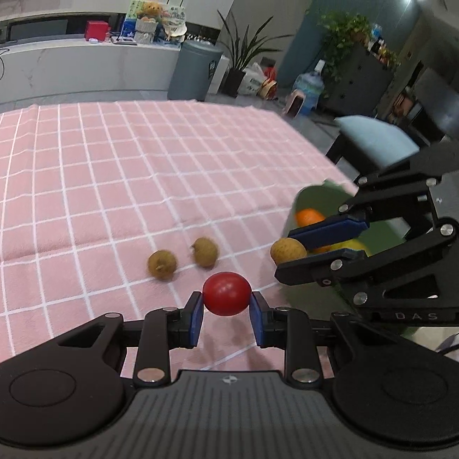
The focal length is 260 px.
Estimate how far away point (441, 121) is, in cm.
68.9
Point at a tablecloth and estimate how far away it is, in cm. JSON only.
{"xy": [87, 183], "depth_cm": 27.8}
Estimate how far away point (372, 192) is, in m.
0.151
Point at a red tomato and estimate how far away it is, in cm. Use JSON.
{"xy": [226, 294], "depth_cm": 15.1}
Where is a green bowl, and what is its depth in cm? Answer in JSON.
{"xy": [313, 197], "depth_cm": 29.6}
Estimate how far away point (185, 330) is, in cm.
10.5
